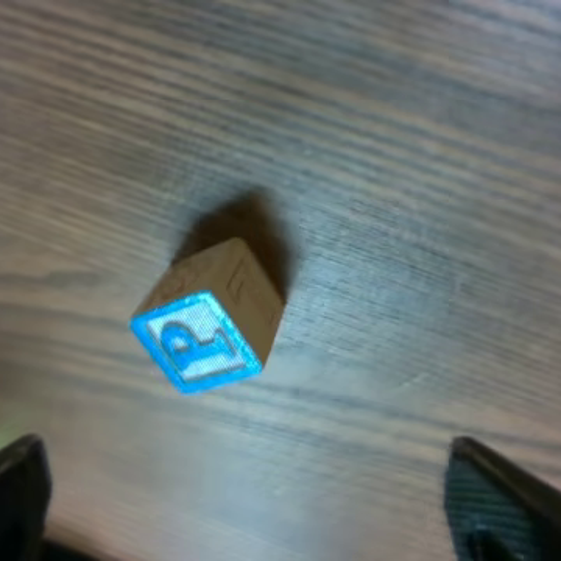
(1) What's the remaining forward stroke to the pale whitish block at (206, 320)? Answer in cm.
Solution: approximately 4.4cm
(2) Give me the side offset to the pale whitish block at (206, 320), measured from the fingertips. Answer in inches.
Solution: left: 0.4in
